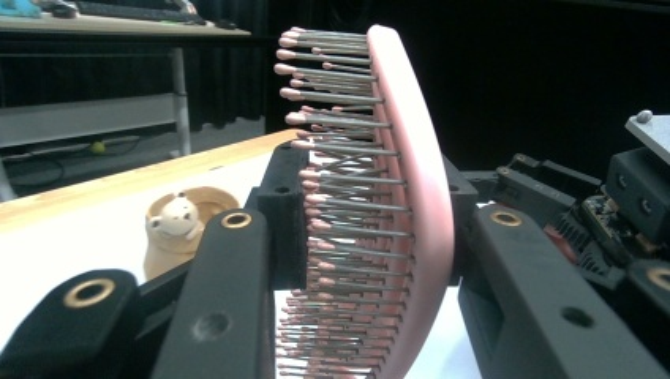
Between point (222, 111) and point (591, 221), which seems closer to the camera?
point (591, 221)

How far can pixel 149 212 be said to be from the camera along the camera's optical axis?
0.924 ft

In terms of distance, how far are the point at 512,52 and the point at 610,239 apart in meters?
1.031

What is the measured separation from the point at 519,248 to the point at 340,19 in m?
1.608

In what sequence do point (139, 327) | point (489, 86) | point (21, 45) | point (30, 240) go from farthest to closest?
point (489, 86), point (21, 45), point (30, 240), point (139, 327)

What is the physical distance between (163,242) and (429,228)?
9.67 inches

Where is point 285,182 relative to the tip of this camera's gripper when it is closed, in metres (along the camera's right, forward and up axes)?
(-0.018, -0.019, -0.003)

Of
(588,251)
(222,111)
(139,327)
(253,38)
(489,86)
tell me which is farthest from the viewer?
(222,111)

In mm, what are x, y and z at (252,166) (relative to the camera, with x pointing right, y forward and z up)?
(-130, 535, 37)

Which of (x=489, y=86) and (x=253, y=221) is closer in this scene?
(x=253, y=221)

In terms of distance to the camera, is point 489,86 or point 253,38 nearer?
point 489,86

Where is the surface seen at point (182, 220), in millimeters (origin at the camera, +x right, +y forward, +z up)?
(-111, 248, -22)

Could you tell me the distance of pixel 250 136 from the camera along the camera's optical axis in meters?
2.390

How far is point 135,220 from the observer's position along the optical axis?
385 mm

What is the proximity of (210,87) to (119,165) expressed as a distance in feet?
2.475

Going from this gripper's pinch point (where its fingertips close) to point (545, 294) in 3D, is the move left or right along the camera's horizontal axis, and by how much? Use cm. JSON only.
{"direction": "right", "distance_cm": 2.8}

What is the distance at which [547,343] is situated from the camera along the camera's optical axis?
4.6cm

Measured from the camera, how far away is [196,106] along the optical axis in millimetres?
2199

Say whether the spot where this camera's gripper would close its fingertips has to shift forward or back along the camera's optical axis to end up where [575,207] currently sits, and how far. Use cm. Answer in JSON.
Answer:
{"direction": "forward", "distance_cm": 10.1}

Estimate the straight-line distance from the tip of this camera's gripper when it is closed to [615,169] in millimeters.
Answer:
172

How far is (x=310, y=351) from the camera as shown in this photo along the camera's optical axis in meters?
0.115

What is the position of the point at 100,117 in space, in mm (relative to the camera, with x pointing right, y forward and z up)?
(-1040, 1503, 320)

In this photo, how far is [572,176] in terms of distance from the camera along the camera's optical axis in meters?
0.221

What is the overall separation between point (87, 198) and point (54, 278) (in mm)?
160

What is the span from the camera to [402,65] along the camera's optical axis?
9.2 cm

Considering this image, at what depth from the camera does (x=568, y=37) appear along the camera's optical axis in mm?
927

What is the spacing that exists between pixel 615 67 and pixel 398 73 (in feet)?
3.571
